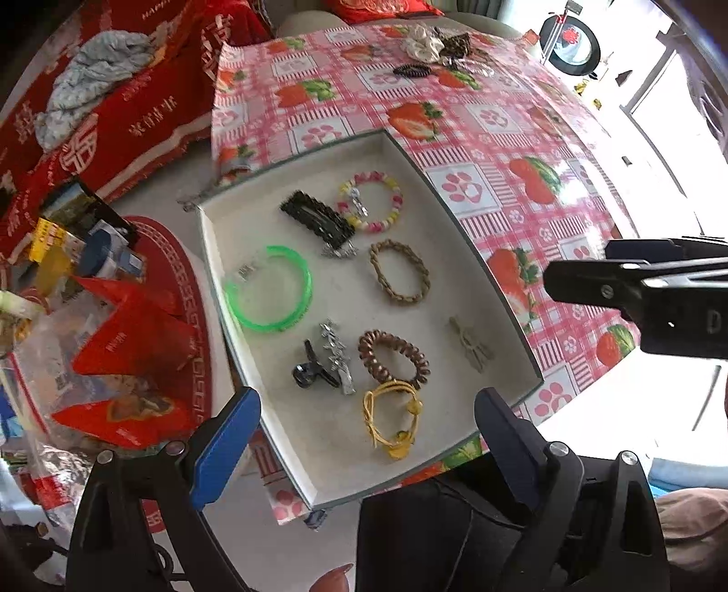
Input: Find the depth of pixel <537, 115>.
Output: 32.8 cm
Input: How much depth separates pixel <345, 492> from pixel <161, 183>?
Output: 69.6 cm
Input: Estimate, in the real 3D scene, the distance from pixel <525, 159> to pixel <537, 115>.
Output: 15.6 cm
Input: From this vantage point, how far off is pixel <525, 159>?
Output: 29.5 cm
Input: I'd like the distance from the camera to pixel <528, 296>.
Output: 25.0 cm
